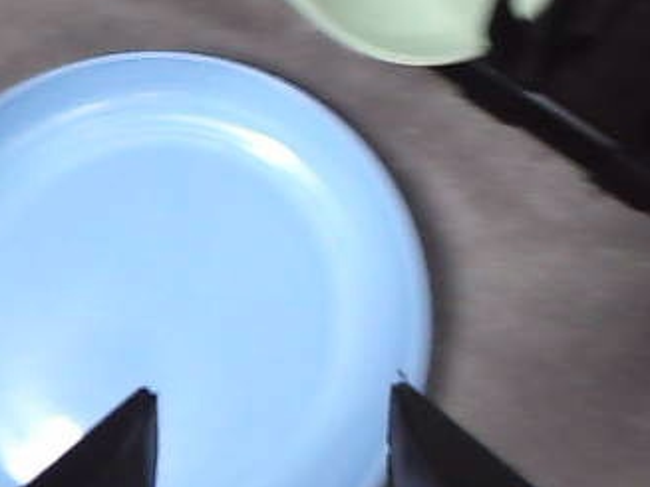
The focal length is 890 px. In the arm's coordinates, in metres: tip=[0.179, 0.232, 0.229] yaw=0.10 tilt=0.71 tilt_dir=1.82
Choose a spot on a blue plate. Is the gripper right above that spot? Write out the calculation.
Blue plate: at (140, 324)
Going straight down, the gripper lands at: (336, 475)
Gap right in the picture: about -0.072 m
Gap up in the picture: about 0.052 m
Picture right, in the arm's axes = (cos(yaw), sin(yaw)) = (cos(0.10), sin(0.10)) = (0.995, 0.100)
Picture up, in the arm's axes = (-sin(yaw), cos(yaw)) = (-0.100, 0.995)
Move = gap right * picture right + gap up * picture up = -0.072 * (0.995, 0.100) + 0.052 * (-0.100, 0.995) = (-0.077, 0.045) m
Goal = tip + move = (0.179, 0.232) + (-0.077, 0.045) = (0.102, 0.277) m
Distance to move = sqrt((-0.077)^2 + 0.045^2) = 0.089 m
Lined up (within 0.02 m)? 0.089 >= 0.02, so no
